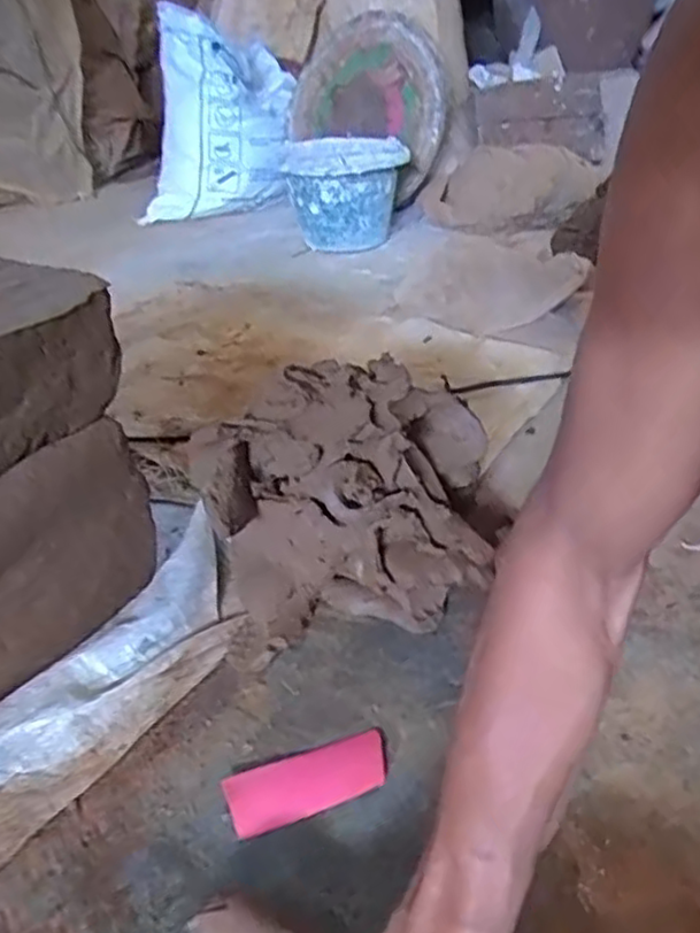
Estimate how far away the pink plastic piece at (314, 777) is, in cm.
51.1
